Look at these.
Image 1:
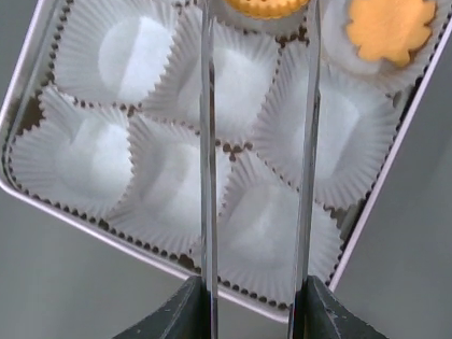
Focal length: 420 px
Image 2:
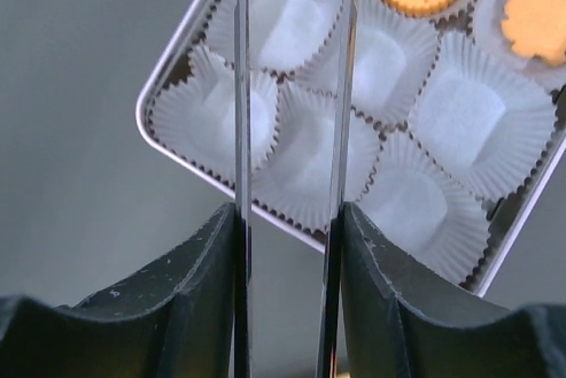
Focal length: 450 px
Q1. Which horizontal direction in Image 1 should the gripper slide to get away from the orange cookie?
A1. Left

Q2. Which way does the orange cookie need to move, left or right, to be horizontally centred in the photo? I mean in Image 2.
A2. Left

